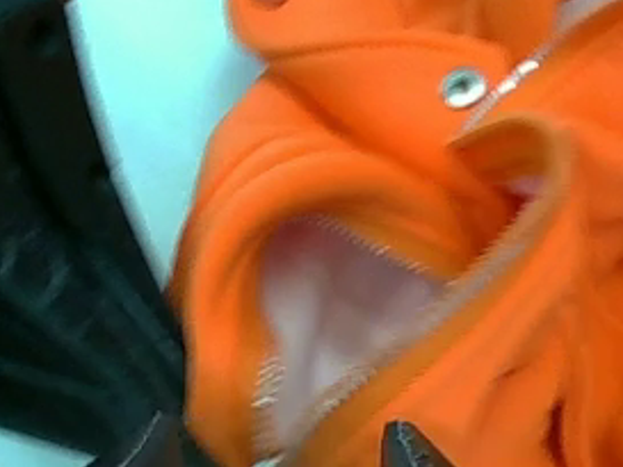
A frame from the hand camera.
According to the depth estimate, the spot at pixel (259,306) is 218mm from the camera.
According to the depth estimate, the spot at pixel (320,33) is 354mm from the camera.
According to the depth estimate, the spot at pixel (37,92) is 193mm from the camera.
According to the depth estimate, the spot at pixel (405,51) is 316mm from the camera.
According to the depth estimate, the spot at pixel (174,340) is 208mm from the camera.
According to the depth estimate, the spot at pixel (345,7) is 372mm from the camera.
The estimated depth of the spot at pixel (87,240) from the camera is 201mm.
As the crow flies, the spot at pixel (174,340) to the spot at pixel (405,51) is 153mm.
